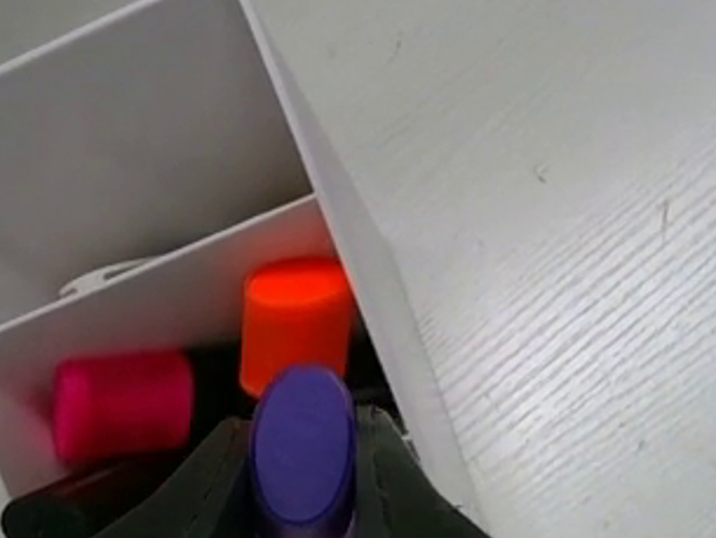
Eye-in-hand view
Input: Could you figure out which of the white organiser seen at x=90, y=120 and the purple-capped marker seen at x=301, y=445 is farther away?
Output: white organiser
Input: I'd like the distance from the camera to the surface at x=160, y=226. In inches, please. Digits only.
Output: 10.5
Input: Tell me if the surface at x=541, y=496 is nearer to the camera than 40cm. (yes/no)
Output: Yes.
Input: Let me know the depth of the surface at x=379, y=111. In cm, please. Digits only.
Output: 33.4
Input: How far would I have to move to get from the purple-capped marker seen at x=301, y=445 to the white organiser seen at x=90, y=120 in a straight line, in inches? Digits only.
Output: 4.9
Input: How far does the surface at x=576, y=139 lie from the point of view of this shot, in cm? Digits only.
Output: 31.1
